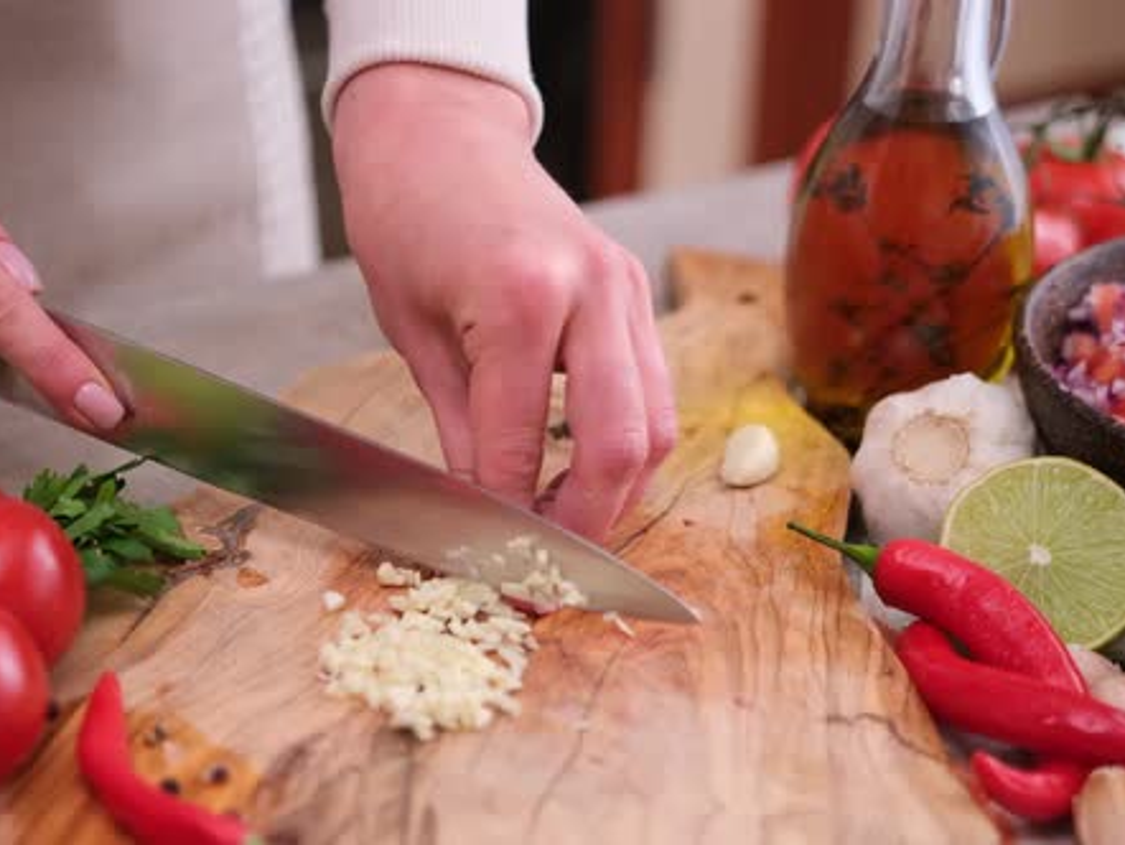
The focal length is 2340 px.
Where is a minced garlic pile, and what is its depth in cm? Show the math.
Position in the image: (441, 650)
Opposite edges: (327, 683), (584, 601)
Size in the image = sqrt((584 - 327)^2 + (683 - 601)^2) = 270 px
Physical size ≈ 7.0 cm
Depth = focal length * physical size / size in the image = 2340 * 7.0 / 270 = 60.7 cm
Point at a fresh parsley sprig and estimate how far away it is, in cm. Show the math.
Position in the image: (113, 528)
Opposite edges: (39, 474), (181, 561)
Size in the image = sqrt((181 - 39)^2 + (561 - 474)^2) = 167 px
Physical size ≈ 4.5 cm
Depth = focal length * physical size / size in the image = 2340 * 4.5 / 167 = 63.1 cm
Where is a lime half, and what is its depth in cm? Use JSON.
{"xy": [1060, 543], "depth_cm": 63.7}
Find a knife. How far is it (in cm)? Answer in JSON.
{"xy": [314, 469], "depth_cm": 63.6}
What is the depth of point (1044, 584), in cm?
63.5
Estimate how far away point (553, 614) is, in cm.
62.8
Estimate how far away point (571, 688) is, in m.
0.60
